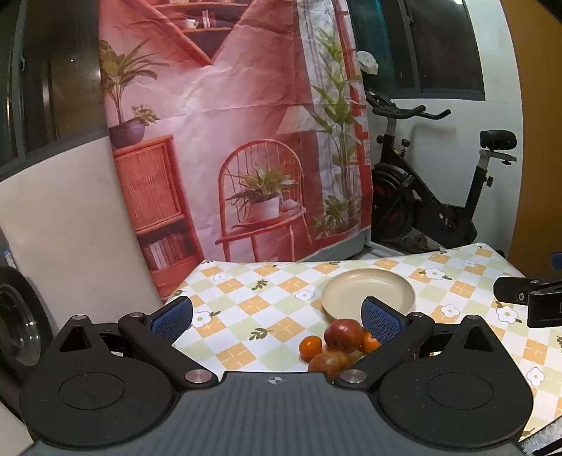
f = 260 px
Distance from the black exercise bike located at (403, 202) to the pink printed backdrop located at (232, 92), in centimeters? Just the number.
110.9

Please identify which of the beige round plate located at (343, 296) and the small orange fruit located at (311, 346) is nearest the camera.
small orange fruit

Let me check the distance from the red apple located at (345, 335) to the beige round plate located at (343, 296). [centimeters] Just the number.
16.5

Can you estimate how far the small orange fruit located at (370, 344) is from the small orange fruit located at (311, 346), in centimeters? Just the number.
9.9

